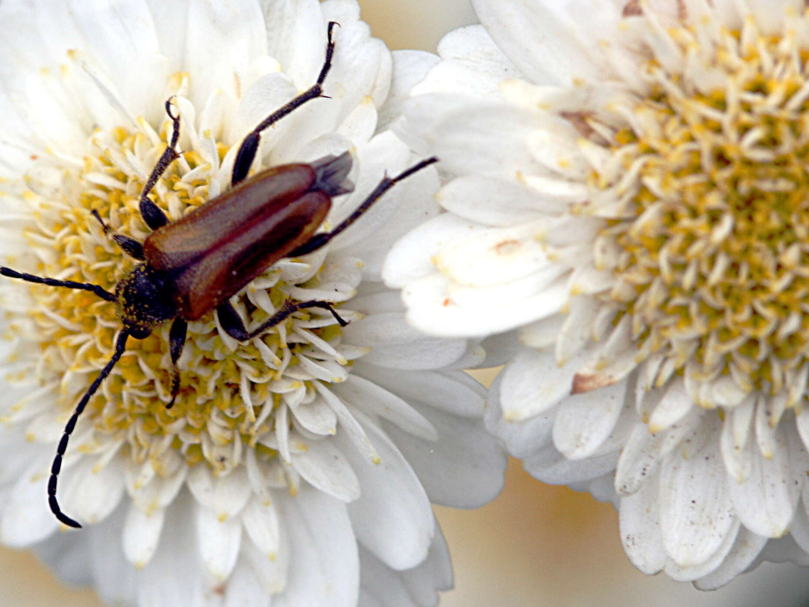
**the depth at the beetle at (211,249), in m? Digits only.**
0.050

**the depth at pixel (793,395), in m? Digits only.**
0.046

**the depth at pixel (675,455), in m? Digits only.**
0.049

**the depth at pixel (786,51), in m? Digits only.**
0.045

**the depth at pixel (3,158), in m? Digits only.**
0.053

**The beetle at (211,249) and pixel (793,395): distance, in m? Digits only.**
0.017

